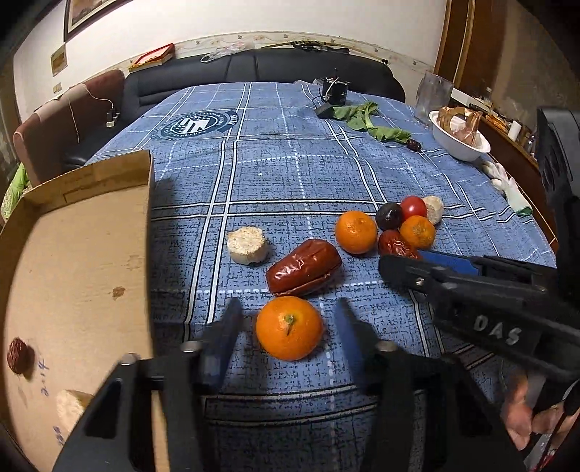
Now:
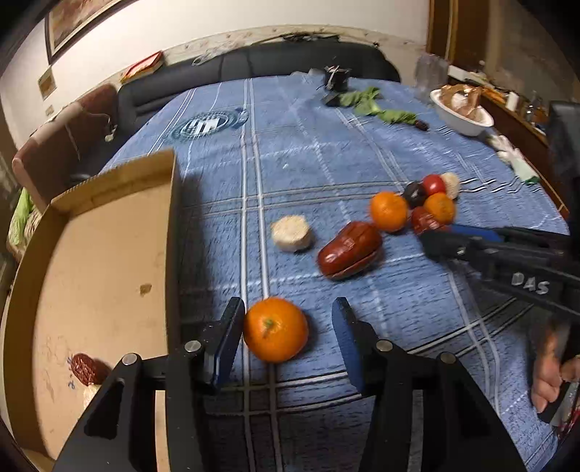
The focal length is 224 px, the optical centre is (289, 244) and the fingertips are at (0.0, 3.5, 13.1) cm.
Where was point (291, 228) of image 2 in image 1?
[247, 240]
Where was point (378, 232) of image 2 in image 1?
[339, 253]
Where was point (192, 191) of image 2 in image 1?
[165, 191]
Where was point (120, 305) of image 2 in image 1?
[92, 307]
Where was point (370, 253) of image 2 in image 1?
[323, 275]
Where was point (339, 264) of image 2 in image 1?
[287, 283]
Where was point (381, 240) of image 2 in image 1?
[341, 262]
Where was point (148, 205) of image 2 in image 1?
[120, 206]
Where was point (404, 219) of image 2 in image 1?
[372, 242]
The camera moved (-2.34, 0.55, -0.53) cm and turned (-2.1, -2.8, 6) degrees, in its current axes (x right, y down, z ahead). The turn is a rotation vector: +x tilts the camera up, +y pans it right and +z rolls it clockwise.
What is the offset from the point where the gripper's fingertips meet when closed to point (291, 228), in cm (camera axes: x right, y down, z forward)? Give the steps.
Match in image 1: (247, 240)
Lens distortion: small
Corrected for the turn = (247, 240) rotated by (2.1, 2.8, -6) degrees = (258, 236)
Disparity in x = 258 - 291 = -33 px
Pixels from centre = 258 - 289 = -31 px
Depth = (focal length * move right - pixels from centre * move ahead) / disparity = (224 * (-2.34) - (-31) * (-0.53)) / (-33) = (-524.16 - 16.43) / (-33) = -540.59 / (-33) = 16.4 cm
Right of the camera = (x - centre x) * depth / focal length = (291 - 289) * 16.4 / 224 = 0.1 cm
Down from the camera = (y - centre y) * depth / focal length = (228 - 244) * 16.4 / 224 = -1.2 cm
Offset = (right, down, depth) - fingertips = (0.1, -1.2, 16.4) - (0.0, 3.5, 13.1) = (0.1, -4.7, 3.3) cm
Is that point where the fingertips would close? no
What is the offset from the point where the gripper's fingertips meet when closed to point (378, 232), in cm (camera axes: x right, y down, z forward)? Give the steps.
Match in image 1: (339, 253)
Lens distortion: too large to triangulate
Estimated depth ~ 14.1 cm
Right of the camera ~ 6.0 cm
Down from the camera ~ -0.8 cm
Offset = (right, down, depth) - fingertips = (6.0, -0.8, 14.1) - (0.0, 3.5, 13.1) = (6.0, -4.3, 1.0) cm
Is that point where the fingertips would close? no
